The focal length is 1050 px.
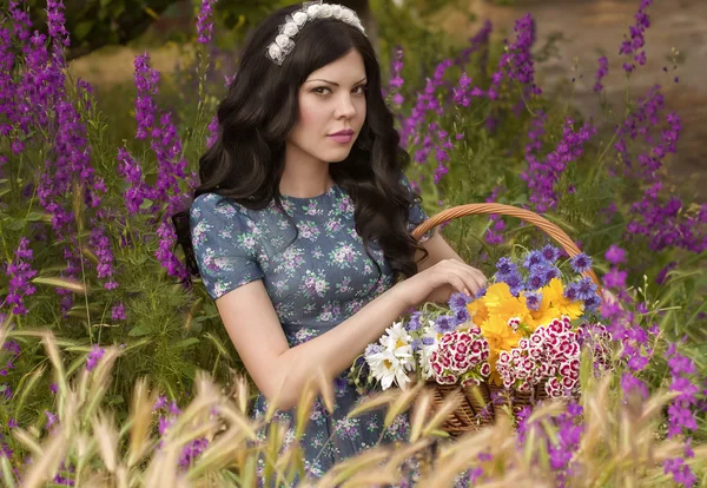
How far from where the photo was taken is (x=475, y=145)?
19.5ft

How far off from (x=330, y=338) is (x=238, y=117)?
0.74m

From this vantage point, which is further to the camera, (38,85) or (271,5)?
(271,5)

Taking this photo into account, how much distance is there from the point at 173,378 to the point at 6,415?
647 millimetres

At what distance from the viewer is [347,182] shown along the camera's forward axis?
319cm

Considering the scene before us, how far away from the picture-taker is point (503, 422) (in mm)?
1893

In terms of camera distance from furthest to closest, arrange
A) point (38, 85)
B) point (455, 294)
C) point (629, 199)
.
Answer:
point (629, 199), point (38, 85), point (455, 294)

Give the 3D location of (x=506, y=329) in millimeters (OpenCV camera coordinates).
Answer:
(379, 212, 2609)

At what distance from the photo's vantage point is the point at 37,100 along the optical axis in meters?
3.56

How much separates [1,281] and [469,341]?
1.75 m

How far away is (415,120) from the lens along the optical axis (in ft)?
16.4

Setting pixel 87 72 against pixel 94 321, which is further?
pixel 87 72

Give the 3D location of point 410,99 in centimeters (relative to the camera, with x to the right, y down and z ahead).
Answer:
(36, -91, 664)

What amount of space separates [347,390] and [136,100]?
131 cm

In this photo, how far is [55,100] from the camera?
3600mm

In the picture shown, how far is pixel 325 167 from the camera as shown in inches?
123

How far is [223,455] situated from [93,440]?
303mm

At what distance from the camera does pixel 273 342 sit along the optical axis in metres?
2.74

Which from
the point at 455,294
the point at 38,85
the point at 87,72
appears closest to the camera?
the point at 455,294

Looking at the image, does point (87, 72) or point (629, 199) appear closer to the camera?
point (629, 199)

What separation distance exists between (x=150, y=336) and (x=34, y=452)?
4.53 feet

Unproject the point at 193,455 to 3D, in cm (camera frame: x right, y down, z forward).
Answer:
(-32, 42, 209)

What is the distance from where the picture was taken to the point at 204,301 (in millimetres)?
3697
